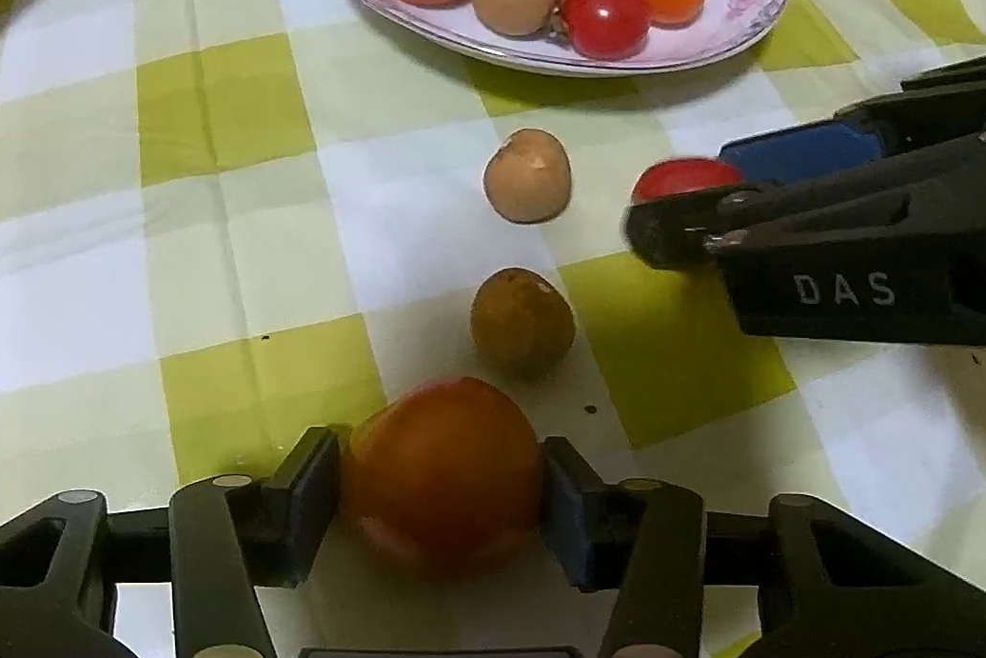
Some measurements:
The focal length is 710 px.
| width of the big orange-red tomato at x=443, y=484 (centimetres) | 4 |
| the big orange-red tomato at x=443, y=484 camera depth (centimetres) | 12 |
